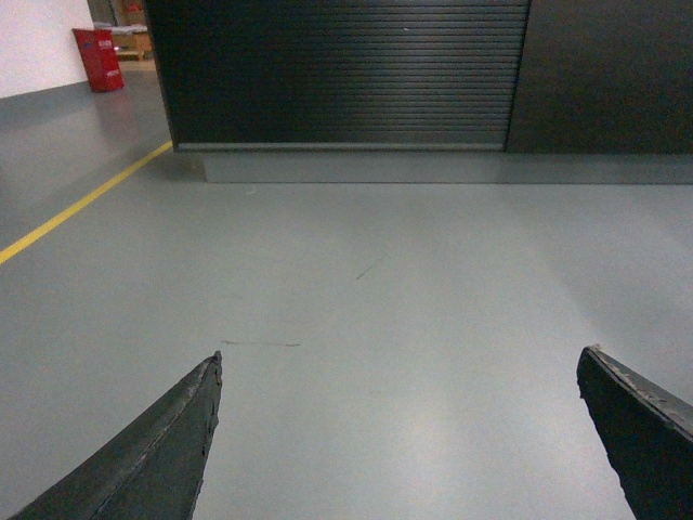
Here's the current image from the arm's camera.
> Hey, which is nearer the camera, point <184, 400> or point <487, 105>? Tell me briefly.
Point <184, 400> is closer to the camera.
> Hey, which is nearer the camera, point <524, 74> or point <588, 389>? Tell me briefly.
Point <588, 389> is closer to the camera.
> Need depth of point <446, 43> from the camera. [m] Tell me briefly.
1.59 m, roughly.
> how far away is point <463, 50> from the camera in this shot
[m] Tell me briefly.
About 1.60 m from the camera.
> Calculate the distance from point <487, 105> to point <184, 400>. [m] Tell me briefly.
Estimated: 1.80 m.
